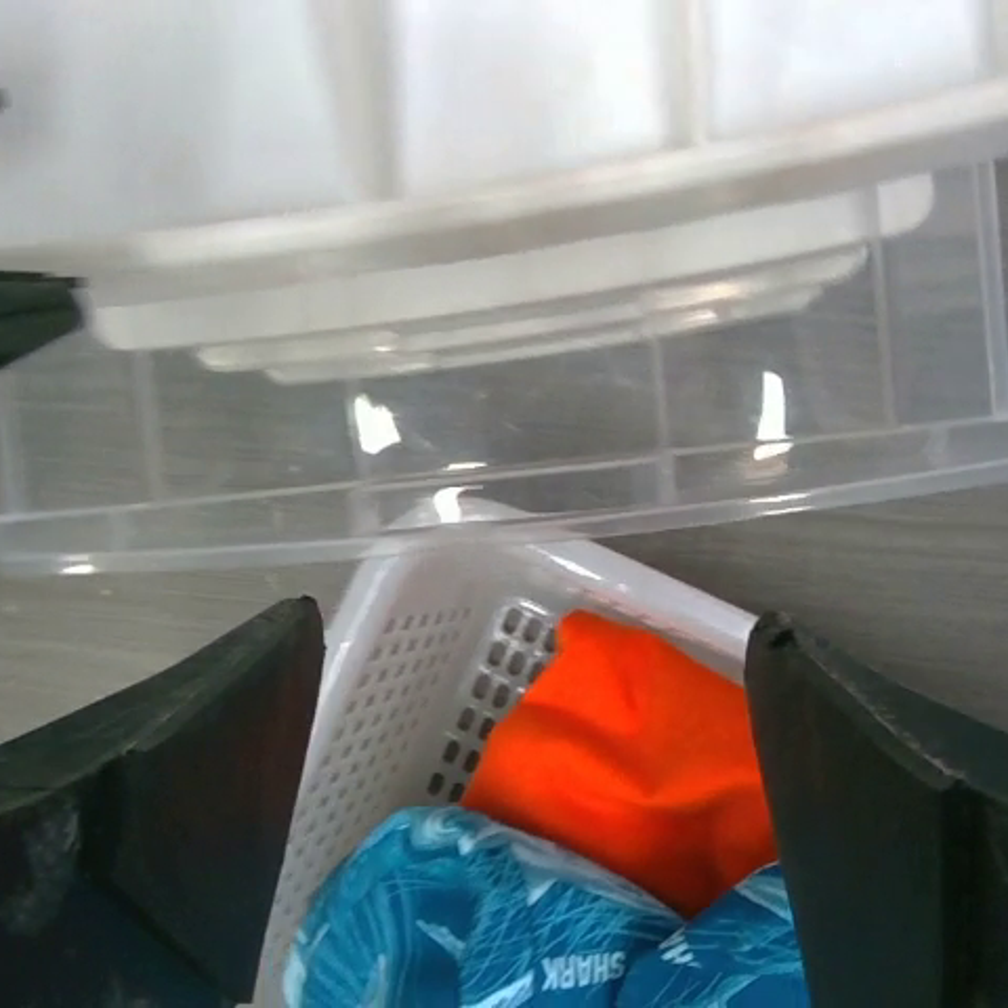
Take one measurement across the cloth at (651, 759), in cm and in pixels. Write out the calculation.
Physical size ~ 7.0 cm
Opposite edges: (600, 864), (699, 664)
Size in pixels = sqrt((699 - 600)**2 + (864 - 664)**2) = 223 px
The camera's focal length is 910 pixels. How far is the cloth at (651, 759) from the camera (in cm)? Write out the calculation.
Distance from the camera = focal length * physical size / size in pixels = 910 * 7.0 / 223 = 28.6 cm
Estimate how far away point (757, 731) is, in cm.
14.1
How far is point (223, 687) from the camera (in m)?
0.104
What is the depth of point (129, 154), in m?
0.179
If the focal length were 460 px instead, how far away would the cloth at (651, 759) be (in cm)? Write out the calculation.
Distance from the camera = focal length * physical size / size in pixels = 460 * 7.0 / 223 = 14.4 cm
